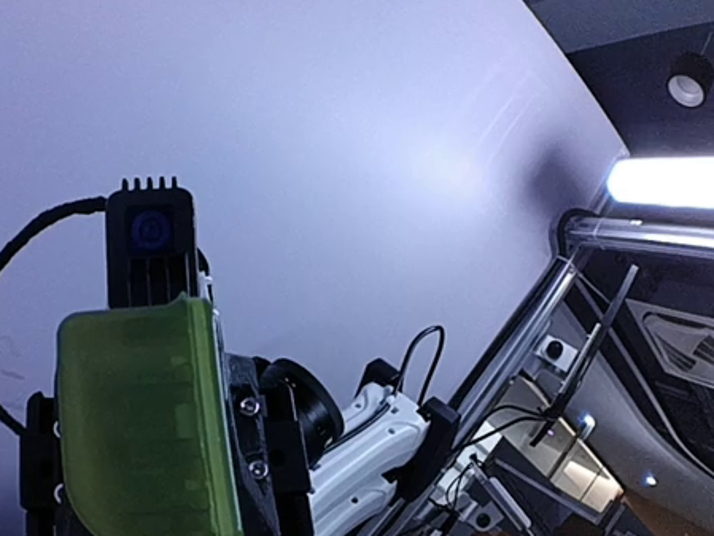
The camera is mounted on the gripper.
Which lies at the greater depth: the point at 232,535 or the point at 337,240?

The point at 337,240

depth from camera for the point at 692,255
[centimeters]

57.3 cm

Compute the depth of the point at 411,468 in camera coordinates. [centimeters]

46.2 cm

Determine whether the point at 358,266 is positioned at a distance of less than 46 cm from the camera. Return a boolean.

False

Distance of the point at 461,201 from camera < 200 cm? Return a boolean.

True

